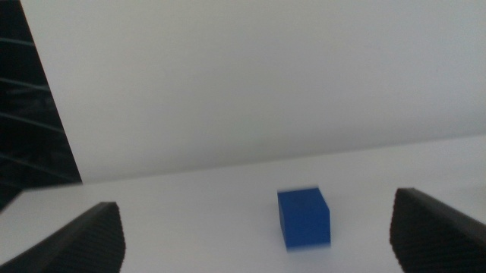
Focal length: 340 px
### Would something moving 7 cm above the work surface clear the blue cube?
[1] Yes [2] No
1

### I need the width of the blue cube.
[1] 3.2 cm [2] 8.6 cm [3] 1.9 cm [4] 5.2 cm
4

